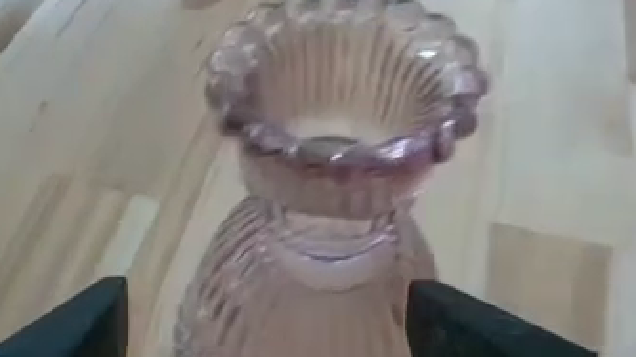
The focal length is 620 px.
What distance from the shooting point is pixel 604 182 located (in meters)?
0.215

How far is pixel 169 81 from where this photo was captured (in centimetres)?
22.9

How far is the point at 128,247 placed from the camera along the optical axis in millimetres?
182

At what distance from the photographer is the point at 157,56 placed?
23.8cm

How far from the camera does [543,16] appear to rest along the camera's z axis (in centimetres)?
26.9

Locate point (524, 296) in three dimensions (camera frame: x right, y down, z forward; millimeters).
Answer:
(57, 34, 185)

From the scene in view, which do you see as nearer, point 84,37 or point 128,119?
point 128,119

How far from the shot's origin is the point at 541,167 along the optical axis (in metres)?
0.217

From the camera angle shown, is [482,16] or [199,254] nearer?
[199,254]

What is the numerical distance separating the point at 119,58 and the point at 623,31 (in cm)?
19.6

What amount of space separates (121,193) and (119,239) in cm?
1.8

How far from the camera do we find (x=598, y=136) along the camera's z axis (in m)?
0.228

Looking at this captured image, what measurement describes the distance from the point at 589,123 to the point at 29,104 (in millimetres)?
198

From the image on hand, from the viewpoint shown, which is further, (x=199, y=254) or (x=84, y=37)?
(x=84, y=37)

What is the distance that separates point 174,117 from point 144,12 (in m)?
0.064

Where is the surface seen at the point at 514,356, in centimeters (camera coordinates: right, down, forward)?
(2.3, 2.1, 7.8)

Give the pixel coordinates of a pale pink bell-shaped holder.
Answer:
(329,239)

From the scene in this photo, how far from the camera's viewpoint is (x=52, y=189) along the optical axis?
19.3 centimetres
